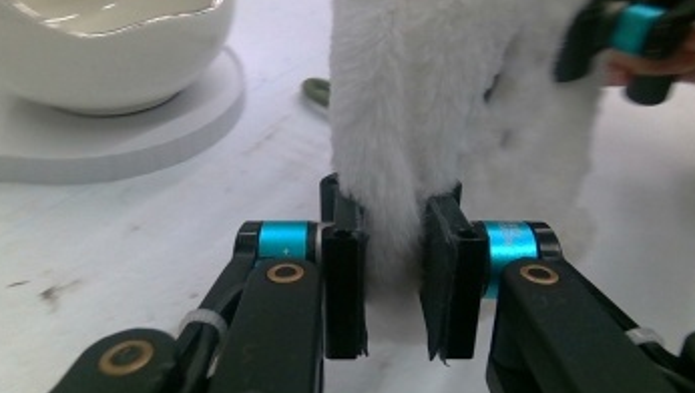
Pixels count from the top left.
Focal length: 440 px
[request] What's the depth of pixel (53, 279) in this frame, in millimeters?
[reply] Approx. 169mm
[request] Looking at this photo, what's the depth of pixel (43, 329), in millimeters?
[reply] Approx. 154mm
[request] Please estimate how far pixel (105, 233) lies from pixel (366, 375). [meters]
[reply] Approx. 0.127m
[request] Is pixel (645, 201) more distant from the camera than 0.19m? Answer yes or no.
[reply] Yes
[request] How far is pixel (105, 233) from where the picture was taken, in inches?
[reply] Approx. 7.4in
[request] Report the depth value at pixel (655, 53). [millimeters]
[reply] Approx. 147mm
